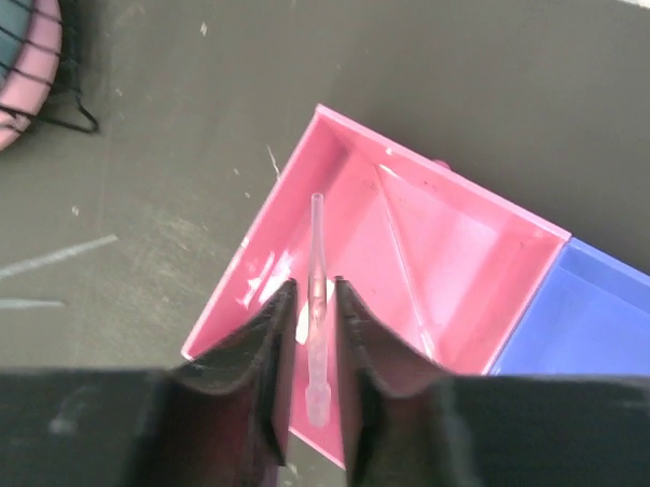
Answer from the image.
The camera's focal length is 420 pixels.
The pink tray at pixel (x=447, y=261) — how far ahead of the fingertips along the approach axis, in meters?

0.090 m

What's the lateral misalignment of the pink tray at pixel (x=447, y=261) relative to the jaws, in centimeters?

8.7 cm to the right

